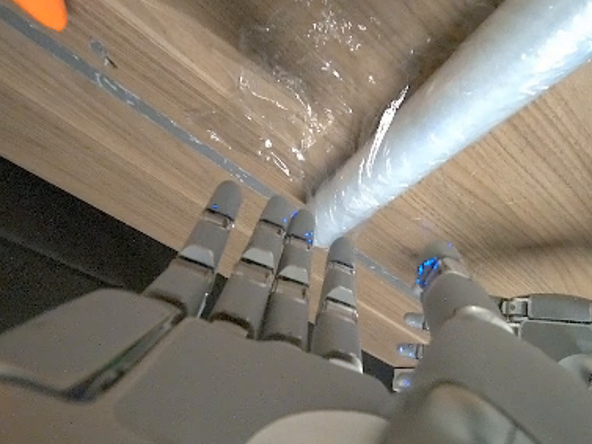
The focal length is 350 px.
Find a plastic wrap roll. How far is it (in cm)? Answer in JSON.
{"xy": [572, 8], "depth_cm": 14.2}
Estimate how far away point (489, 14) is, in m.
0.185
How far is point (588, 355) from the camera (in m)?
0.295
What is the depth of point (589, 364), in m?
0.295
